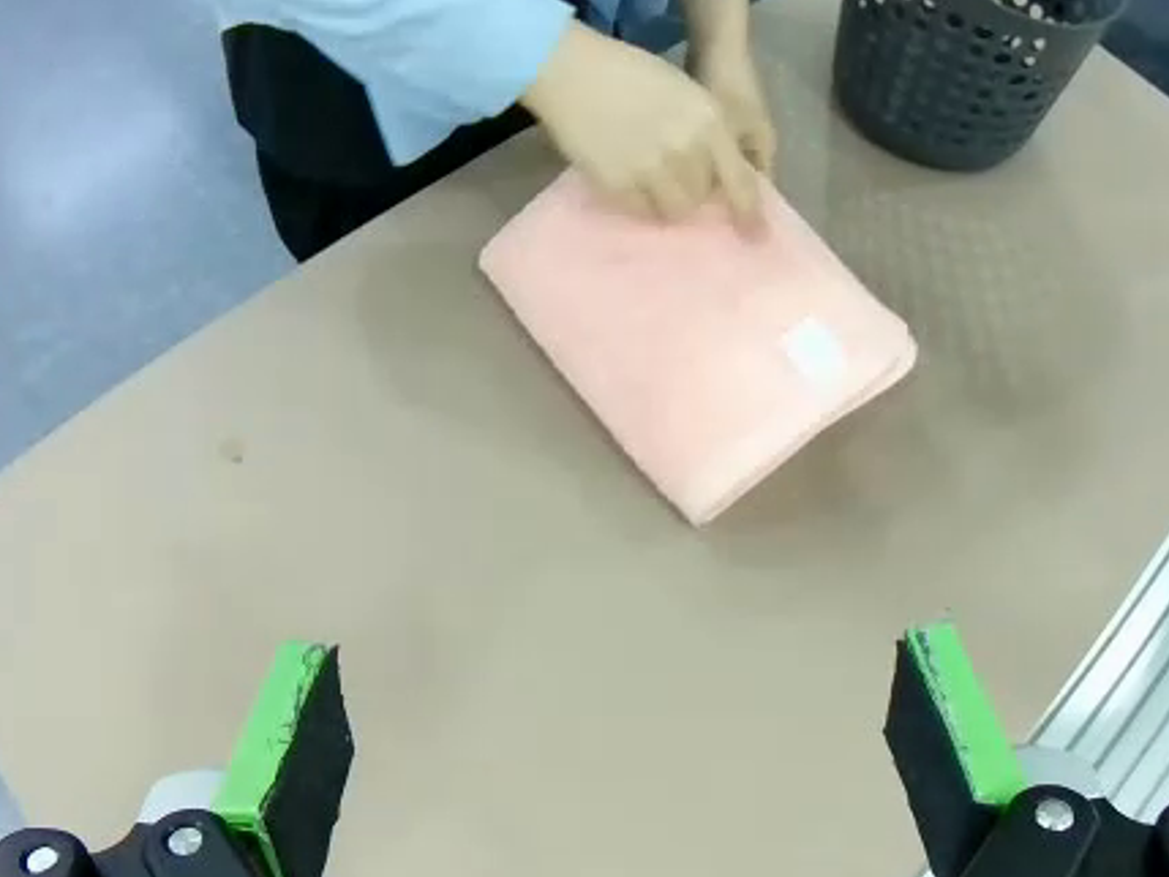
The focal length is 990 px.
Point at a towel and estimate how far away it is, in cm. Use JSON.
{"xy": [693, 339], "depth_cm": 63.1}
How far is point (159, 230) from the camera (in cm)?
180.4
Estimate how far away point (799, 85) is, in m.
0.86
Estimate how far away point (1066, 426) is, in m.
0.70
